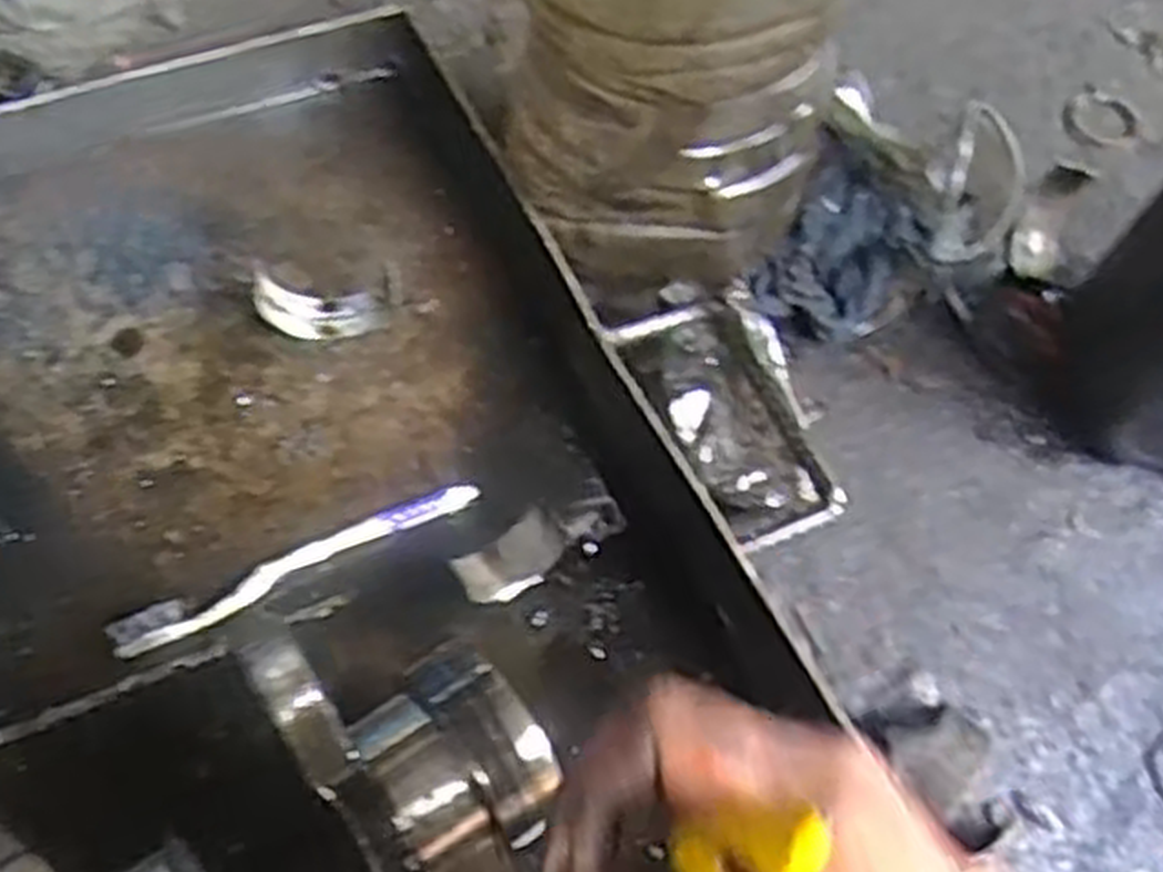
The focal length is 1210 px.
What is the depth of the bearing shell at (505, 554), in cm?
56.2
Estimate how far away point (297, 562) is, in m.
0.553
